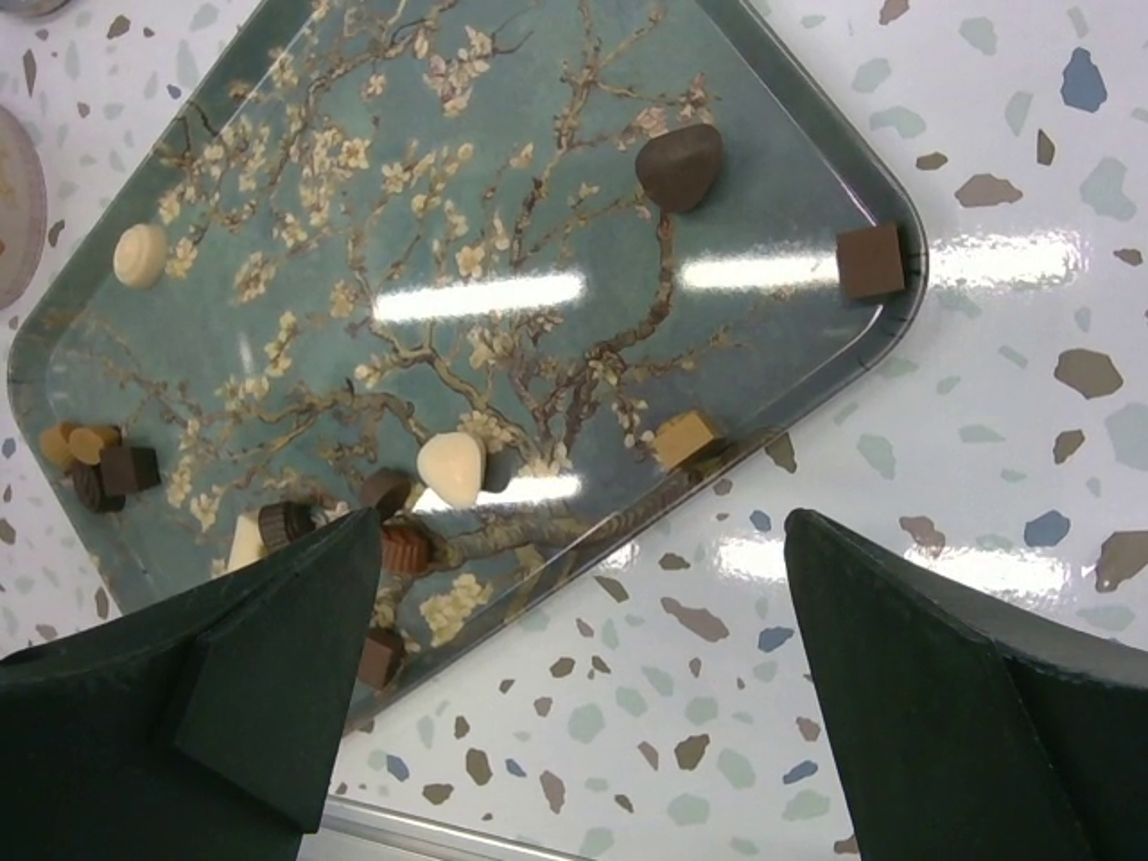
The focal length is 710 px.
In this photo, the way the dark heart must go, left or right, to reach the tray located at 420,250 is left.
Centring the brown square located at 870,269 horizontally in the photo means moving it to the left.
